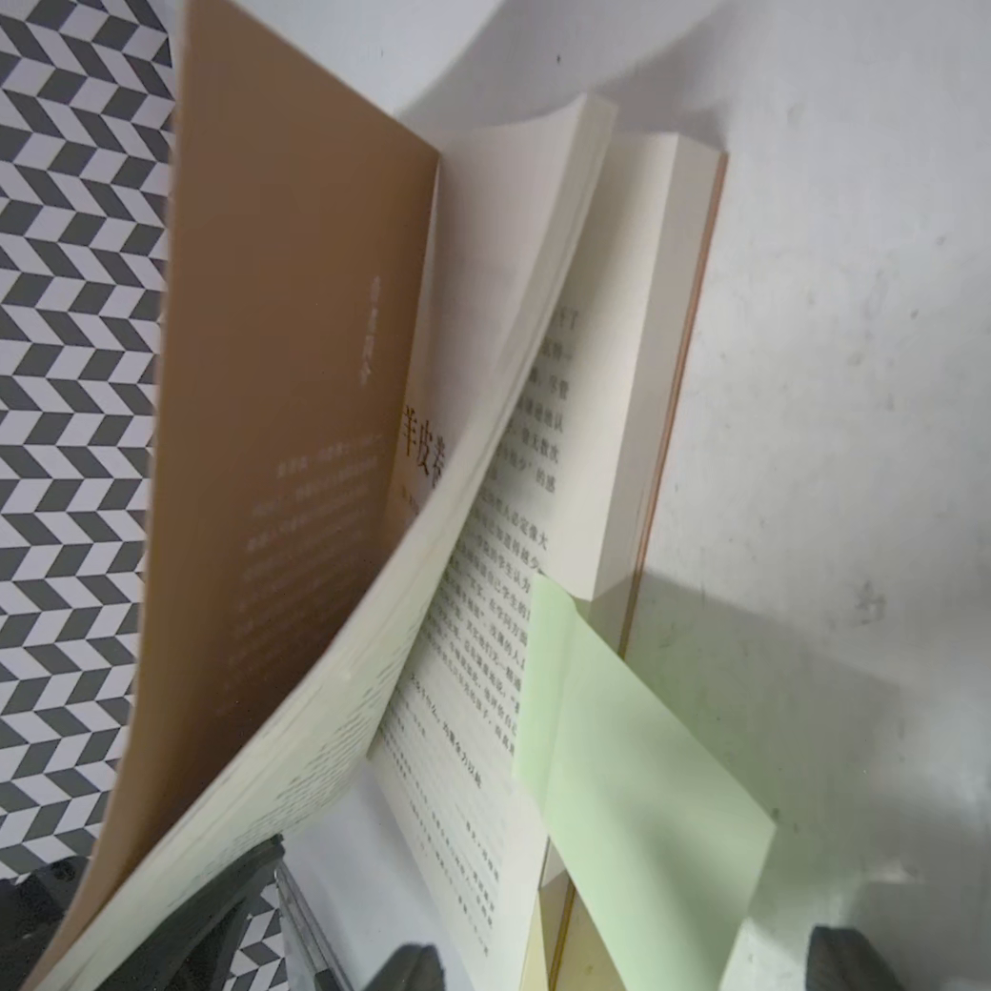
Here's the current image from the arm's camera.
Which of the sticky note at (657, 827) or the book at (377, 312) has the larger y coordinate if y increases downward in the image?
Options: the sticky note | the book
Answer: the sticky note
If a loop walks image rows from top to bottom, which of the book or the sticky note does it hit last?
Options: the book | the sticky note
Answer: the sticky note
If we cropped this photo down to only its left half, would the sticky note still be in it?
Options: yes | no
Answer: no
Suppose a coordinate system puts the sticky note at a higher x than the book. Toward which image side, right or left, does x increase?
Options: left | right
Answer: right
